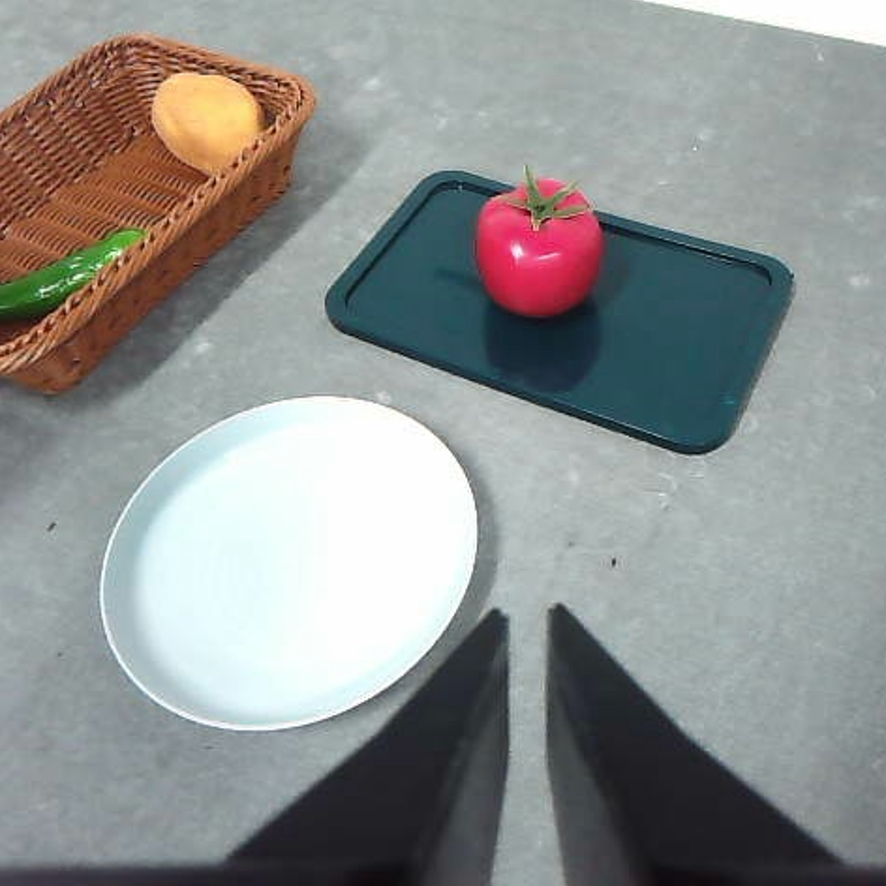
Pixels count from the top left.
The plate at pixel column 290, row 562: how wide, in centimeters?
18.4 cm
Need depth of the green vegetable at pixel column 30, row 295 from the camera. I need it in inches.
20.0 in
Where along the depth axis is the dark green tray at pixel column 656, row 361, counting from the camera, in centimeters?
49.8 cm
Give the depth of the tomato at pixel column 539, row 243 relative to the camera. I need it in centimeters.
47.1 cm
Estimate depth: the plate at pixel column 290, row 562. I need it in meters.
0.431 m
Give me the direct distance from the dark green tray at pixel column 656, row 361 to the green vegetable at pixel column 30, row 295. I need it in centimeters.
37.4 cm
